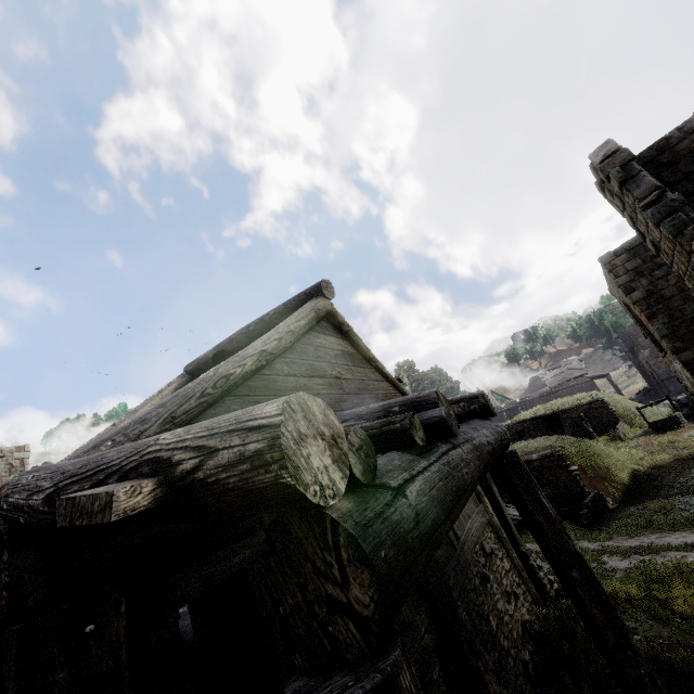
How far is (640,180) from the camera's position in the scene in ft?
24.2

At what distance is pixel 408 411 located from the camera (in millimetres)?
3199

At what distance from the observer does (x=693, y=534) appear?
35.3 feet

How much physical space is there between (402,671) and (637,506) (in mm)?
19976

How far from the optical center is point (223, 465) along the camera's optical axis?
1.34 m

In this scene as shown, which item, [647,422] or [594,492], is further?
[647,422]

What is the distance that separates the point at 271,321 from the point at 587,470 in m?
18.3

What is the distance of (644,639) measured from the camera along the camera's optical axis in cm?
690

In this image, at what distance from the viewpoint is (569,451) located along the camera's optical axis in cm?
1812

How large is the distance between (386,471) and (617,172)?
30.0 ft

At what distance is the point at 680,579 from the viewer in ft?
28.3

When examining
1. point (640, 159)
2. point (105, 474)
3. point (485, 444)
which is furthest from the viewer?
point (640, 159)

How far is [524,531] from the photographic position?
15.2m

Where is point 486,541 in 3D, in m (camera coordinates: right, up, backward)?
(3.36, -4.69, -8.37)

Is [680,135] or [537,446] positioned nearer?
[680,135]

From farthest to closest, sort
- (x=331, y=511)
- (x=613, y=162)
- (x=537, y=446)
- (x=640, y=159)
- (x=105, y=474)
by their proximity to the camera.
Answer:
(x=537, y=446) → (x=640, y=159) → (x=613, y=162) → (x=105, y=474) → (x=331, y=511)

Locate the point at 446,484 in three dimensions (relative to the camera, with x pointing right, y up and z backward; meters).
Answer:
(0.58, -0.81, -2.04)

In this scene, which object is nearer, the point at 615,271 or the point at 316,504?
the point at 316,504

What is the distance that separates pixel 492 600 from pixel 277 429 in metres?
8.23

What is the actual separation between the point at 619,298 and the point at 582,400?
15218 mm

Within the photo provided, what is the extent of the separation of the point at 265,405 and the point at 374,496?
636mm

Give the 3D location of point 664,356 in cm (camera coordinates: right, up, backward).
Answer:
(1454, -42, -1591)

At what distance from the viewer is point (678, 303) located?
1342 cm
